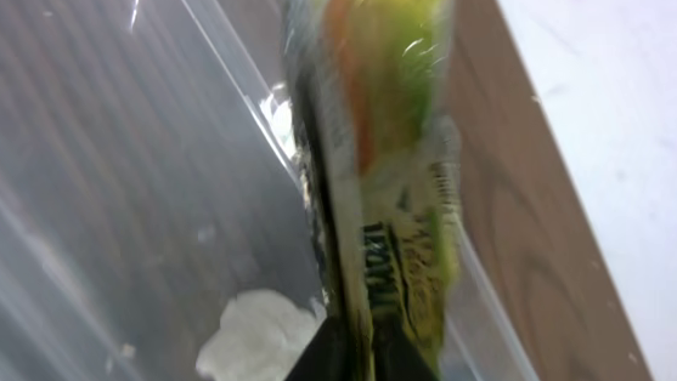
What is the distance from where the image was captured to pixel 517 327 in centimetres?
30.9

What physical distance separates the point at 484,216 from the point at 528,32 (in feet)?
0.55

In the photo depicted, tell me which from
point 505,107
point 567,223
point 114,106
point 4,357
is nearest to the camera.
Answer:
point 4,357

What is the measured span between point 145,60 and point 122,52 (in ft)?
0.03

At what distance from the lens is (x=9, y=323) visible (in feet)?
0.54

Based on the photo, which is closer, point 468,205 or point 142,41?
point 142,41

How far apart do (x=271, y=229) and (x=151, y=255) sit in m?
0.06

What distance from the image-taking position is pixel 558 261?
0.34 metres

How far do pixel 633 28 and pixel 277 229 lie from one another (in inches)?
11.30

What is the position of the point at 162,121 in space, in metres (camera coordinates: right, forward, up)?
(-0.086, 0.198, 0.034)

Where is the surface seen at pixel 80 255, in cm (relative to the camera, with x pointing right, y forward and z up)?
(-11.3, 17.6, -2.8)

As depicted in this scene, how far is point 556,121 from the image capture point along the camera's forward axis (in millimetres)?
350

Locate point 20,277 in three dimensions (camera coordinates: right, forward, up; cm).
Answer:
(-13.1, 16.6, -3.6)

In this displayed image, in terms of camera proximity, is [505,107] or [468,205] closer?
[468,205]

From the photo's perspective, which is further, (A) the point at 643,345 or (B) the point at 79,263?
(A) the point at 643,345

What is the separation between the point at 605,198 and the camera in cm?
34.6

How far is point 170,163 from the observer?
197 millimetres

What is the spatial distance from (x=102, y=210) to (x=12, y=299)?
47mm

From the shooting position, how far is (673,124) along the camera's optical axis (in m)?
0.28

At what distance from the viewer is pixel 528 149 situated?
33.9cm

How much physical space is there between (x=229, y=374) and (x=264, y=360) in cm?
1.7

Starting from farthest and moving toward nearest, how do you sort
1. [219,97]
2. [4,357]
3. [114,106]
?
1. [219,97]
2. [114,106]
3. [4,357]

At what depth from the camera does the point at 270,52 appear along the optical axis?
8.25 inches
